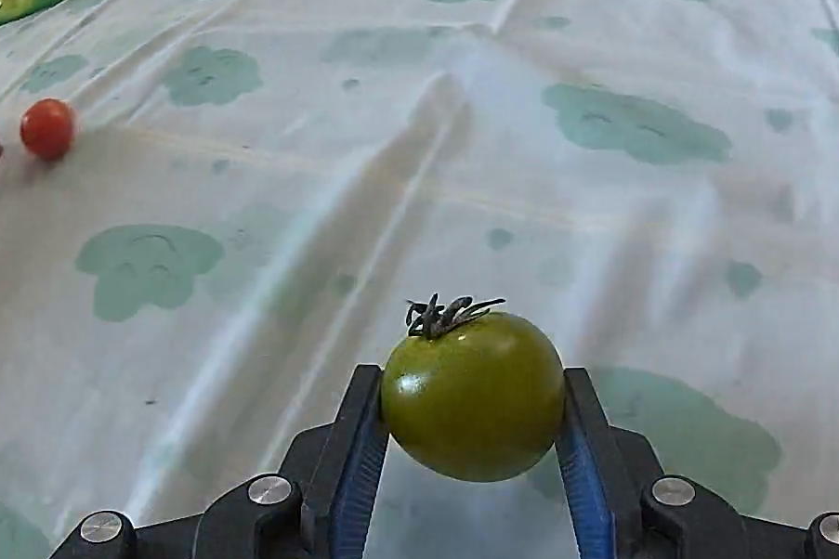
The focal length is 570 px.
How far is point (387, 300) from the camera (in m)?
0.17
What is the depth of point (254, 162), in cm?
21.5
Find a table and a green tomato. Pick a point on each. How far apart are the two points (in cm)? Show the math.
Table: pixel (652, 23), depth ≈ 26.0 cm
Green tomato: pixel (473, 395), depth ≈ 9.9 cm
Gap across the image ≈ 16.1 cm
Depth gap = 26.0 − 9.9 = 16.1 cm
Straight-line distance = √(gap across the image² + depth gap²) = √(16.1² + 16.1²) = 22.8 cm
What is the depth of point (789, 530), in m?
0.07
